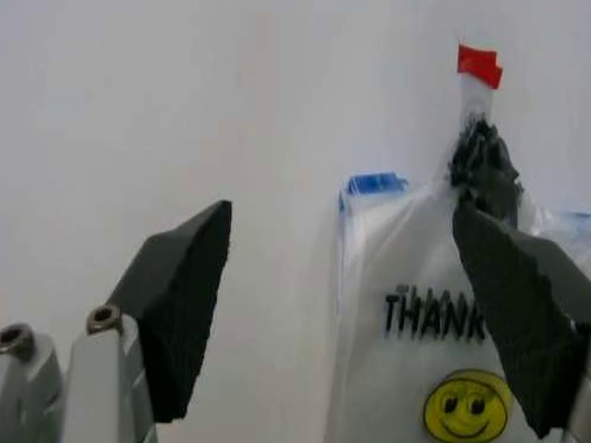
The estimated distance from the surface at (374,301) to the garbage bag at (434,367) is 0.10 meters.
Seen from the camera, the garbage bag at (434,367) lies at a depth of 0.43 meters.
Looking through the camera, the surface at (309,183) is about 0.44 meters away.
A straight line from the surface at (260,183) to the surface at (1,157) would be 0.26 meters long.
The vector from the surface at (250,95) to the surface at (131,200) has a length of 0.15 meters.
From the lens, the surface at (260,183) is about 0.43 meters away.
